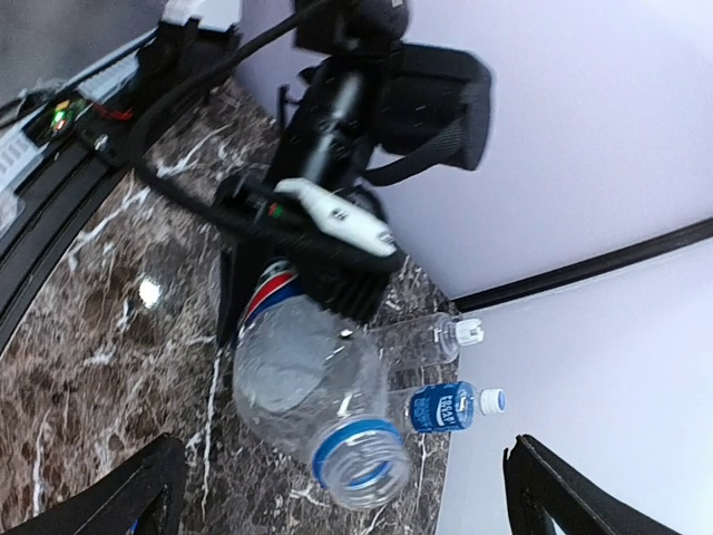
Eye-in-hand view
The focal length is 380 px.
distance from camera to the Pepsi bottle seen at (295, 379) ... 13.5 cm
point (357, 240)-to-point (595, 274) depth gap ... 54.8 cm
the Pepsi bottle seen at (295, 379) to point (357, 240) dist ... 5.9 cm
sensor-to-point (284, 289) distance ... 17.4 cm
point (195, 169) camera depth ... 43.0 cm
